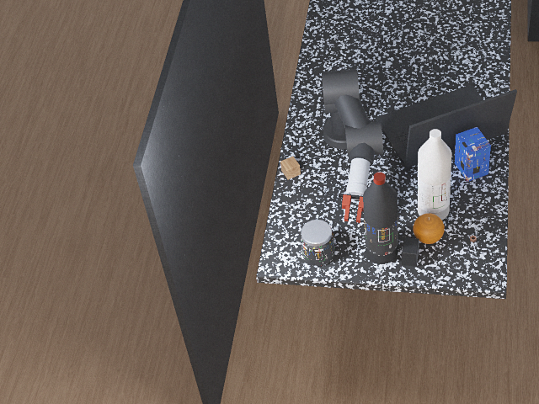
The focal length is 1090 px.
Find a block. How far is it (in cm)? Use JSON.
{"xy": [410, 252], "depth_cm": 288.1}
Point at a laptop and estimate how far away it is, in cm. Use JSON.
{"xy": [449, 124], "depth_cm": 302.4}
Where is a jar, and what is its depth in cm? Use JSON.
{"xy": [317, 242], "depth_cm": 287.4}
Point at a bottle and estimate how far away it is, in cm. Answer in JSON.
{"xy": [434, 176], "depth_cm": 286.2}
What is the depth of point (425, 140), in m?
3.049
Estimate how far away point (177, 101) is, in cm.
294.6
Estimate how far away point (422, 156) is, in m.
2.842
